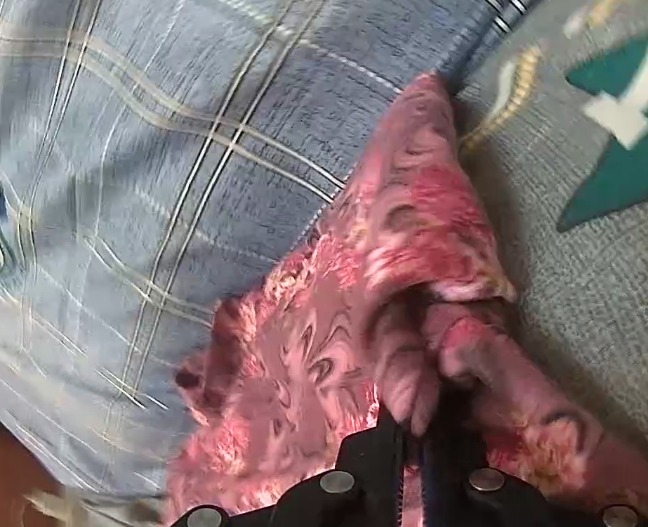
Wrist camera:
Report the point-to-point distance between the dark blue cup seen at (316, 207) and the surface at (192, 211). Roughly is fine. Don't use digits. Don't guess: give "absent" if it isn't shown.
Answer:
absent
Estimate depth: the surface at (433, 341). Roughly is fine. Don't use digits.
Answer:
ten centimetres
